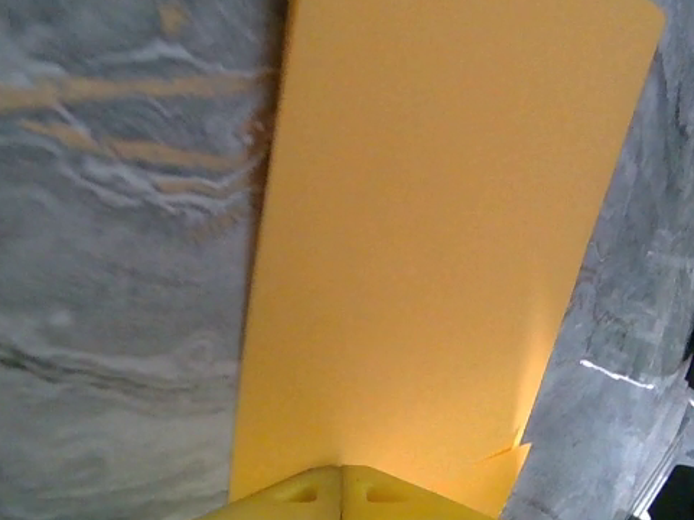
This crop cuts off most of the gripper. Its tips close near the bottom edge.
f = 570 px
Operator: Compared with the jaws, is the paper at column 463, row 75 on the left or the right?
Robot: Right
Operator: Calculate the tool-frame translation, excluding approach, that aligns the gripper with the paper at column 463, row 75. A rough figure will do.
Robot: 2 centimetres to the right and 6 centimetres up
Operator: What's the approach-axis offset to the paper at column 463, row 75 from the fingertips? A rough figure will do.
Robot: 2 centimetres
